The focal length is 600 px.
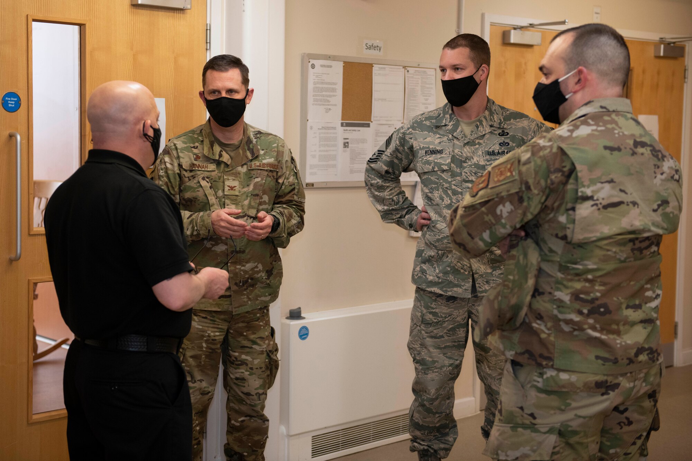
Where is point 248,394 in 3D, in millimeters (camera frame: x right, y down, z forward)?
(-401, 671, 2463)

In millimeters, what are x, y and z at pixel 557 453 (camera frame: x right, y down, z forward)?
(537, 567, 1525)

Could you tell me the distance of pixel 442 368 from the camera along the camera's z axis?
245 centimetres

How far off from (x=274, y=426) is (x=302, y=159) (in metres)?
1.29

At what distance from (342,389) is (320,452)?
12.8 inches

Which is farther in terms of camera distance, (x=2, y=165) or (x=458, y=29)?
(x=458, y=29)

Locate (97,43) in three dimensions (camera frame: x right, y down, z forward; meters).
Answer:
(-1.02, -0.77, 2.47)

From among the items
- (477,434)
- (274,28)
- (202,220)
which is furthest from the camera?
(477,434)

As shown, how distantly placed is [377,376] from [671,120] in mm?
2911

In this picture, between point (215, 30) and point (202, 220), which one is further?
point (215, 30)

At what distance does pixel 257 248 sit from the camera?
95.2 inches

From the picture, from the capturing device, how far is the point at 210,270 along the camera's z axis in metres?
1.66

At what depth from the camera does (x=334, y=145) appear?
3.05m

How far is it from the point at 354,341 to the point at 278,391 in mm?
465

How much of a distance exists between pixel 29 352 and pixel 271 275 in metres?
1.03

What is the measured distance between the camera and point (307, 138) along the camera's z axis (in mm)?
2965

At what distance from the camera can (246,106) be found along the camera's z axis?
2582 mm

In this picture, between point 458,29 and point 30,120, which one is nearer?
point 30,120

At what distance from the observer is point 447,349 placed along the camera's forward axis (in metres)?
2.46

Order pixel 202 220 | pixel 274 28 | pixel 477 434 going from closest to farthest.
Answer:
1. pixel 202 220
2. pixel 274 28
3. pixel 477 434

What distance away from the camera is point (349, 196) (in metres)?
3.14

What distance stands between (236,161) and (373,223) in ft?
3.38

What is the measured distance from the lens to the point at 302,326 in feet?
9.46
